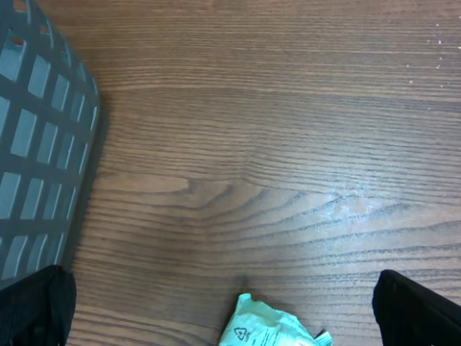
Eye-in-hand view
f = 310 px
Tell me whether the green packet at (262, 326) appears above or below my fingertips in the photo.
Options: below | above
below
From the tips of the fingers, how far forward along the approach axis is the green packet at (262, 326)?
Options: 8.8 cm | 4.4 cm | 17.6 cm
8.8 cm
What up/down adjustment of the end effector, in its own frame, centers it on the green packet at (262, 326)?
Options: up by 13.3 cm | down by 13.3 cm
down by 13.3 cm
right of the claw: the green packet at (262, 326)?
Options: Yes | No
Yes
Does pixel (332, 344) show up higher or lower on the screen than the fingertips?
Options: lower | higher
lower
